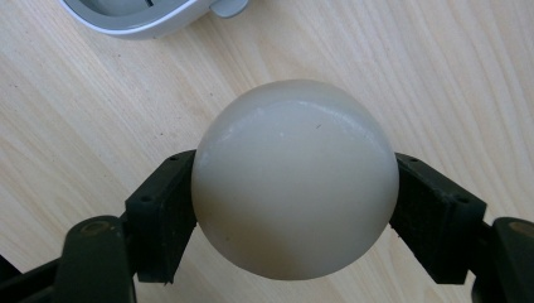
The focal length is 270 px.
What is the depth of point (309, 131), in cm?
7.3
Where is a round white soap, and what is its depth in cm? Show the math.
Position in the image: (295, 183)
Edges: (221, 254), (365, 110)
Apparent size = sqrt((365 - 221)**2 + (254 - 110)**2) = 204 px
Real size ~ 6.2 cm
Depth = focal length * real size / apparent size = 270 * 6.2 / 204 = 8.2 cm
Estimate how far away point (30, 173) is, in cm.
18.6
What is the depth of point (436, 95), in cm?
18.9
